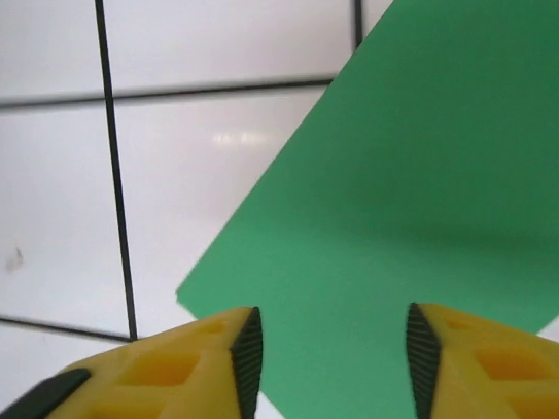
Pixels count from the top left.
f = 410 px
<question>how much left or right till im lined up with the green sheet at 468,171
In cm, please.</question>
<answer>4.0 cm to the right.</answer>
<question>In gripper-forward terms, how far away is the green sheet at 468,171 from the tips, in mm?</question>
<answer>41 mm.</answer>
